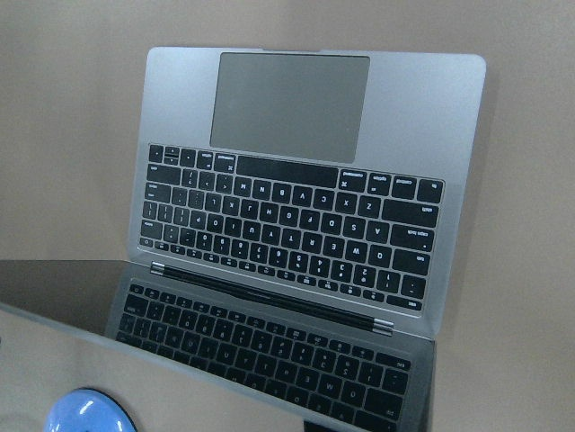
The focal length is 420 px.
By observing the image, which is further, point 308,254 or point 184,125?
point 184,125

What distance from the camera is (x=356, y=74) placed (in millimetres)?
331

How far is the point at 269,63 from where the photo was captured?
35.8cm

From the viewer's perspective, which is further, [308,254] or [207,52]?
[207,52]

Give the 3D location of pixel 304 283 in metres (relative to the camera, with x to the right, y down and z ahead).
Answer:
(0.013, 0.059, 0.353)

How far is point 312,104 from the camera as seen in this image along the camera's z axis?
345mm

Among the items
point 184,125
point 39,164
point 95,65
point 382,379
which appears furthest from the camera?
point 39,164

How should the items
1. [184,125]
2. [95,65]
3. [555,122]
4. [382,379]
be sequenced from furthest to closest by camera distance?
[95,65]
[184,125]
[555,122]
[382,379]

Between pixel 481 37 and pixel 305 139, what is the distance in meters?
0.150

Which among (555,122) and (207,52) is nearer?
(555,122)

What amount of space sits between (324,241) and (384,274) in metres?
0.054

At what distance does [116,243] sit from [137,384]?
0.150 m

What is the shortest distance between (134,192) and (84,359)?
0.203 metres

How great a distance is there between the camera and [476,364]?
0.313 m

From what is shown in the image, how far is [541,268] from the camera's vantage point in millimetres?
295

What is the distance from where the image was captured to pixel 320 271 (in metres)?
0.347

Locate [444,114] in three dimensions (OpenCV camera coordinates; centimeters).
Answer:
(11.5, -7.4, 30.8)

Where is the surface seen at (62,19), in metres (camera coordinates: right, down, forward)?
(-0.250, -0.215, 0.457)

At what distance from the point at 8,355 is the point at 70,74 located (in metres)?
0.349

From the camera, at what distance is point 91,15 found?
44.1 cm

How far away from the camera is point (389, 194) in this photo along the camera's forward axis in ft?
1.064

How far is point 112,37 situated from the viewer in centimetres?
43.2

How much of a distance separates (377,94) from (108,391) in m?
0.411
